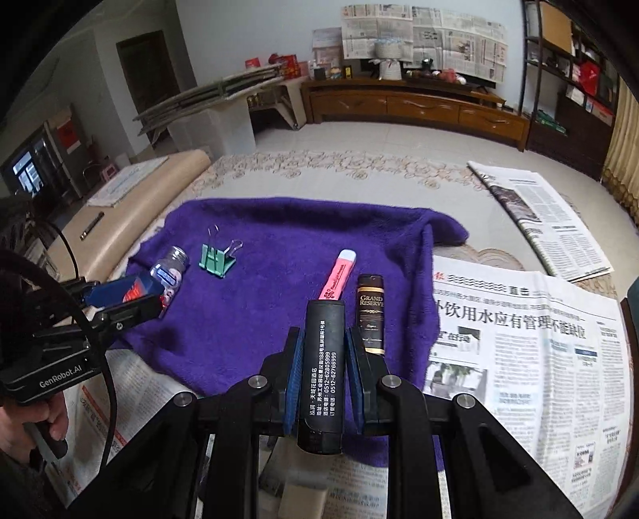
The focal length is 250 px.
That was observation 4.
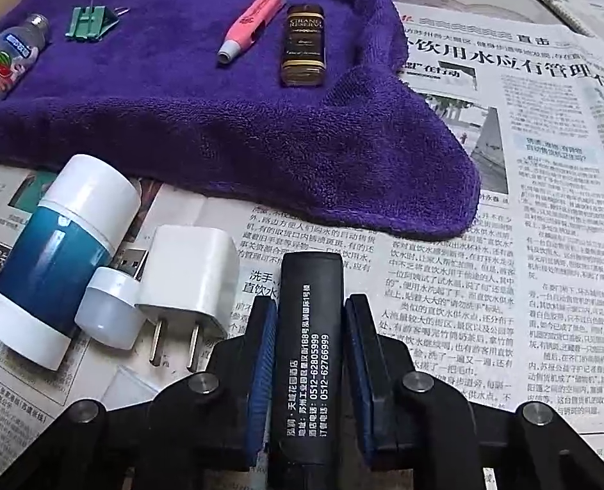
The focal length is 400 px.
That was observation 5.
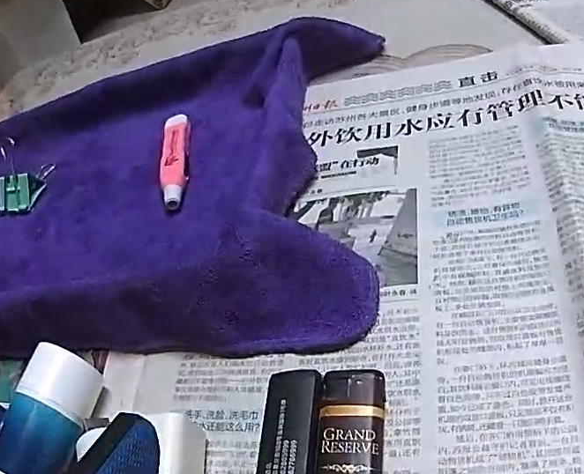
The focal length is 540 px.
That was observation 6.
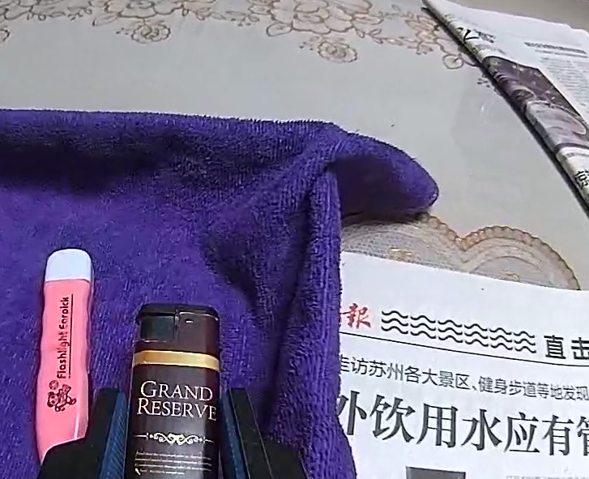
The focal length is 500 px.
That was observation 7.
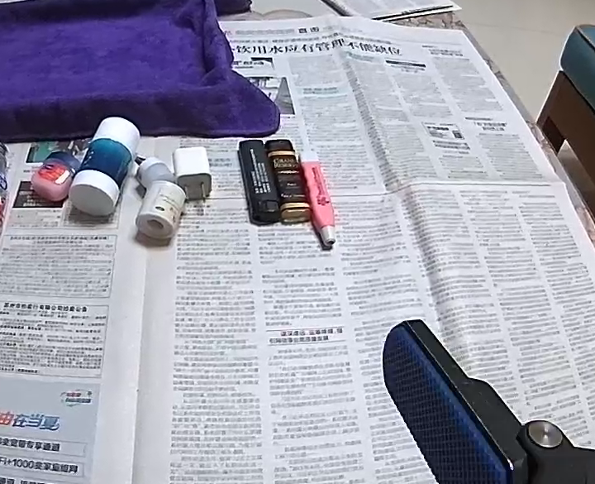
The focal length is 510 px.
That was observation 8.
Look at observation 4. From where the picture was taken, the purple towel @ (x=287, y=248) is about 26.3 centimeters away.
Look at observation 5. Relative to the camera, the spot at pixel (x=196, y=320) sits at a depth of 11.4 centimeters.
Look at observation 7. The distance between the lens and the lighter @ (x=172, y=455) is 10.6 centimeters.
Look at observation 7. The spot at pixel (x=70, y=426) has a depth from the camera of 12.1 centimeters.
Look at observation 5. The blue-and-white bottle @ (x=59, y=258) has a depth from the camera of 11.0 centimeters.
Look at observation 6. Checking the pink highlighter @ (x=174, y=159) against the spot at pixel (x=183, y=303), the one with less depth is the spot at pixel (x=183, y=303).
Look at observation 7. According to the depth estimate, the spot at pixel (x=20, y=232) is 17.0 centimeters from the camera.
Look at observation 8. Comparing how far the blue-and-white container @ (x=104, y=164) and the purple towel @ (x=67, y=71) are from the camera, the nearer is the blue-and-white container.
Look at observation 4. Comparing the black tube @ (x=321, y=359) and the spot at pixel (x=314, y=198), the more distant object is the spot at pixel (x=314, y=198).
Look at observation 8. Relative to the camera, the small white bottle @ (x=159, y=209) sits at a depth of 33.2 centimeters.
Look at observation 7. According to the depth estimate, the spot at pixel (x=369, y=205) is 19.3 centimeters from the camera.
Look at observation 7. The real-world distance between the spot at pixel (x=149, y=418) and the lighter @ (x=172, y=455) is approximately 1.1 centimeters.
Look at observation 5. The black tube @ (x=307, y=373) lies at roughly 10.7 centimeters from the camera.
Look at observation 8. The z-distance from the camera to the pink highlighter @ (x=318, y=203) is 37.6 centimeters.
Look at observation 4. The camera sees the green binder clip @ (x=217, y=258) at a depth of 24.6 centimeters.
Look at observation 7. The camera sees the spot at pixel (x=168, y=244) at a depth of 17.5 centimeters.
